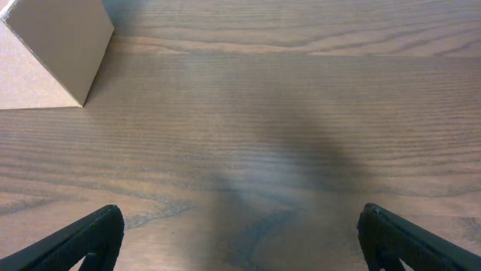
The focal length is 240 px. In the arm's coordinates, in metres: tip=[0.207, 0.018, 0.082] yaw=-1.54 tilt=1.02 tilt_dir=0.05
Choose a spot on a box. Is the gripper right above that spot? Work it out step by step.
Box: pixel (55, 31)
Where the gripper would land: (243, 257)
Gap right in the image ≈ -0.163 m
Gap up in the image ≈ 0.170 m
Image right, in the arm's axes = (cos(yaw), sin(yaw)) = (cos(-1.54), sin(-1.54)) = (0.031, -1.000)
Image up, in the arm's axes = (-sin(yaw), cos(yaw)) = (1.000, 0.031)
Move = gap right · image right + gap up · image up = -0.163 · (0.031, -1.000) + 0.170 · (1.000, 0.031) = (0.165, 0.168) m
New position = tip + move = (0.207, 0.018) + (0.165, 0.168) = (0.372, 0.186) m
Length of the move = √(0.165² + 0.168²) = 0.235 m
Lined up (within 0.02 m)? 0.235 ≥ 0.02, so no
